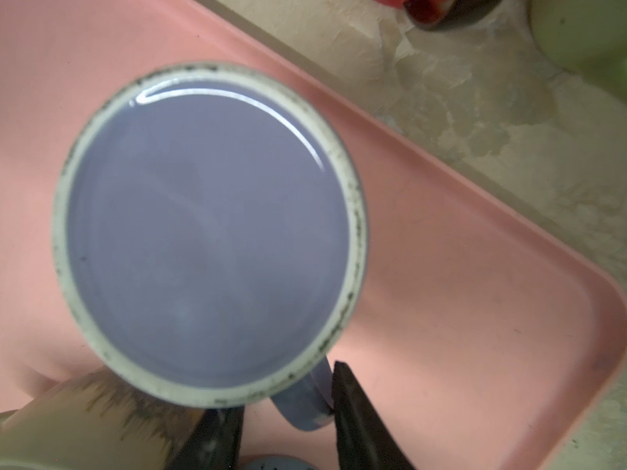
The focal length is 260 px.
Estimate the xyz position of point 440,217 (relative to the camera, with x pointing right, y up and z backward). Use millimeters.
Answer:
(66, 9, -145)

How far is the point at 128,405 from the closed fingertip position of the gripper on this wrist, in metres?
0.068

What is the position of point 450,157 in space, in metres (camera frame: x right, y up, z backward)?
(0.071, 0.038, -0.146)

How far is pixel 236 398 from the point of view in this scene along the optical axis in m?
0.059

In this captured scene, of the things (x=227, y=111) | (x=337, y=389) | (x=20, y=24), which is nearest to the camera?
(x=227, y=111)

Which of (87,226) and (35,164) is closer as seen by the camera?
(87,226)

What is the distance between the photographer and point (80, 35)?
0.133 metres

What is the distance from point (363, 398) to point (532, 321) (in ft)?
0.405

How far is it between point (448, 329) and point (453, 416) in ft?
0.151

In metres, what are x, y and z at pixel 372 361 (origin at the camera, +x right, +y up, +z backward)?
(0.031, -0.065, -0.150)

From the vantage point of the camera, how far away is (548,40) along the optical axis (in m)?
0.134

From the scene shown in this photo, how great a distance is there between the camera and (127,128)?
2.26 inches

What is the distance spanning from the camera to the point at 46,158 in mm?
138

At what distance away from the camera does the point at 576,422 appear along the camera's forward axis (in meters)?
0.143

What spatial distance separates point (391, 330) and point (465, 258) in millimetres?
53

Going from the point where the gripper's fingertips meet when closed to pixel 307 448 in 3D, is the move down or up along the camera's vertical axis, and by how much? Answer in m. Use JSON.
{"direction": "down", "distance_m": 0.066}

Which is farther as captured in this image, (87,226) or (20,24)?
(20,24)

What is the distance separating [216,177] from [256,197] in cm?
1.0

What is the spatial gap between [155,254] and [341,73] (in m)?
0.128

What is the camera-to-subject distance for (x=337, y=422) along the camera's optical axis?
89mm

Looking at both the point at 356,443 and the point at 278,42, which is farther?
the point at 278,42

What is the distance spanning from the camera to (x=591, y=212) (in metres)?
0.149

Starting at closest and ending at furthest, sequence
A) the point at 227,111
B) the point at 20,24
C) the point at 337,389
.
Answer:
the point at 227,111 < the point at 337,389 < the point at 20,24

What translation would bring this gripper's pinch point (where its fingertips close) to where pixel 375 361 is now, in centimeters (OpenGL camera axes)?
(4.3, -1.6, -5.6)

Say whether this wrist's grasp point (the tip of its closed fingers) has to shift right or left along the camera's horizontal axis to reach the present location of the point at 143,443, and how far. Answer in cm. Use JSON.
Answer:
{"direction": "left", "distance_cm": 5.4}

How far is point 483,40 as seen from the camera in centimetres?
14.1

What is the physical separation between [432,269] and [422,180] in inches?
1.75
